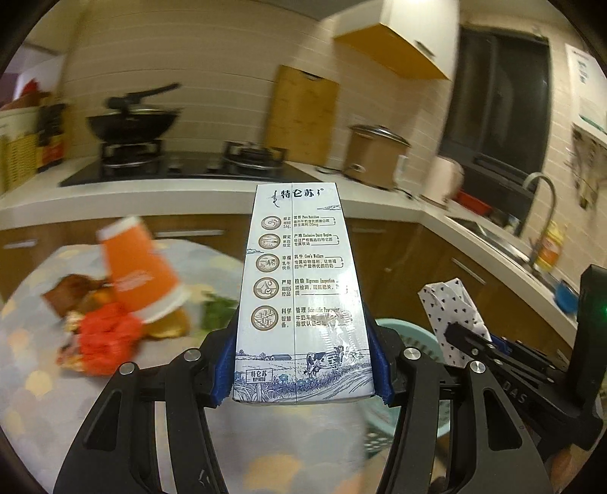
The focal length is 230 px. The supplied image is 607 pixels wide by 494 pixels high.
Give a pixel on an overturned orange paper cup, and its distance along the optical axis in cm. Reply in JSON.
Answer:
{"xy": [140, 269], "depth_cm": 21.0}

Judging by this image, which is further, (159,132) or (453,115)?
(453,115)

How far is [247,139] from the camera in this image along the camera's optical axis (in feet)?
3.012

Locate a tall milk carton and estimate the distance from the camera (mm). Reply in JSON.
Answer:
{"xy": [301, 292], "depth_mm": 104}

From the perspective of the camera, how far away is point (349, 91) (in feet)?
3.205

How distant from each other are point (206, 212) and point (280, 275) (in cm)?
38.8

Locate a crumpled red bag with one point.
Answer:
(106, 338)

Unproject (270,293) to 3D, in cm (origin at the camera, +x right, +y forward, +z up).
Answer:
(-1.5, 10.4, -1.9)

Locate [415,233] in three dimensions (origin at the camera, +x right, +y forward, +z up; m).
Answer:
(0.419, 0.796, 0.068)

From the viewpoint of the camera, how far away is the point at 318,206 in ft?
0.455

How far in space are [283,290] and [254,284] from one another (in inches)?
0.55

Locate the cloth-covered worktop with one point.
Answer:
[35,379]

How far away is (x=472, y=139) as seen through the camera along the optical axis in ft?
3.316

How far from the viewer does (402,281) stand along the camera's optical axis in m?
0.871

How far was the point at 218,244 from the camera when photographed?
0.498 meters

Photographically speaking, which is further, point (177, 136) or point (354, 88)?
point (354, 88)

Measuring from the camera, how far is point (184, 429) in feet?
0.140

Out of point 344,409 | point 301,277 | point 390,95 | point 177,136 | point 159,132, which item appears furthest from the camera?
point 390,95

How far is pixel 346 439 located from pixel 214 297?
9.65 inches

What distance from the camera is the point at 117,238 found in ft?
0.621

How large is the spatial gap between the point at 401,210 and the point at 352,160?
321 millimetres
